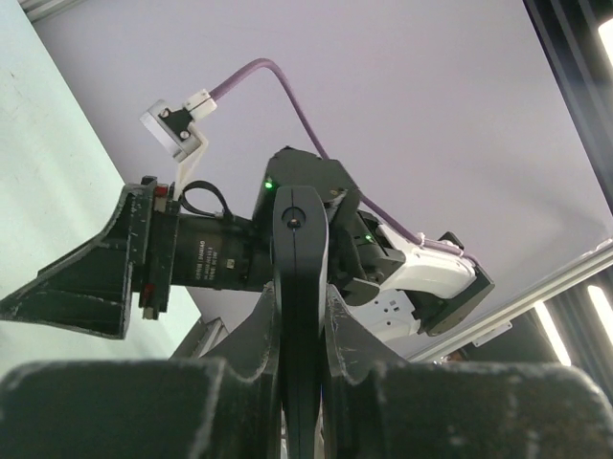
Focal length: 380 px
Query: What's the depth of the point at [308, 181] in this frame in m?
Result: Approximately 0.246 m.
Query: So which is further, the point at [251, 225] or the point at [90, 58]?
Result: The point at [90, 58].
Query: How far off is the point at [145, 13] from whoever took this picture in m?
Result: Approximately 0.748 m.
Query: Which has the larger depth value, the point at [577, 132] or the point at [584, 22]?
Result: The point at [584, 22].
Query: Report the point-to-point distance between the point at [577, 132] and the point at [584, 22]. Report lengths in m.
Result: Approximately 1.973 m.
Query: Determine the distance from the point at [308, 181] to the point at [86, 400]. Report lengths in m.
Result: Approximately 0.217 m.
